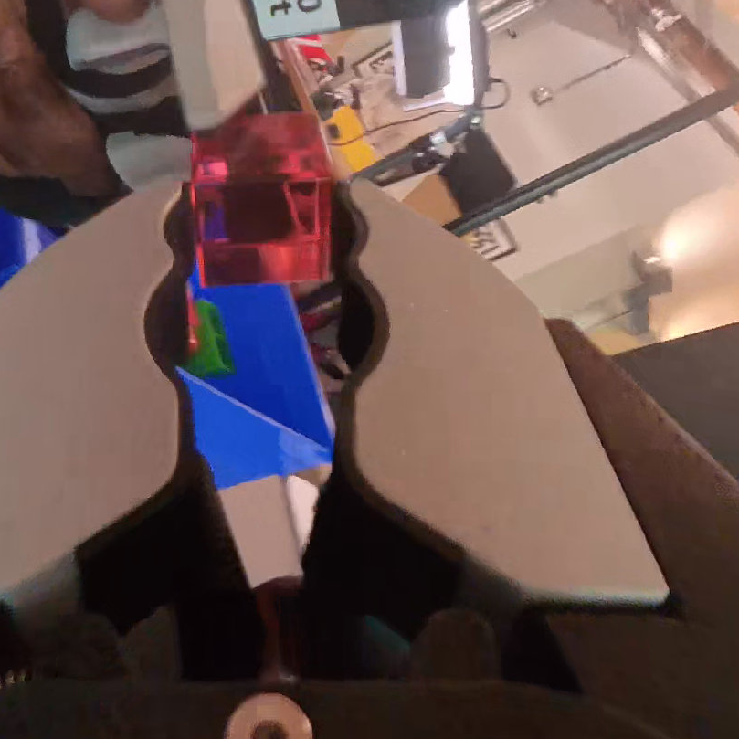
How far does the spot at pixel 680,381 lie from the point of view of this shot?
That's 77.7 cm.
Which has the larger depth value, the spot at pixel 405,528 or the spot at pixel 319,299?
the spot at pixel 319,299
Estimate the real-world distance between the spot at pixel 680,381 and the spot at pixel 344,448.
Roughly 75.7 cm in a straight line.
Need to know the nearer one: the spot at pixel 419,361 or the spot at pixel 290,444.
The spot at pixel 419,361, I think.
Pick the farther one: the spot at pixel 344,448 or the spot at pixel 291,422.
The spot at pixel 291,422 is the more distant one.
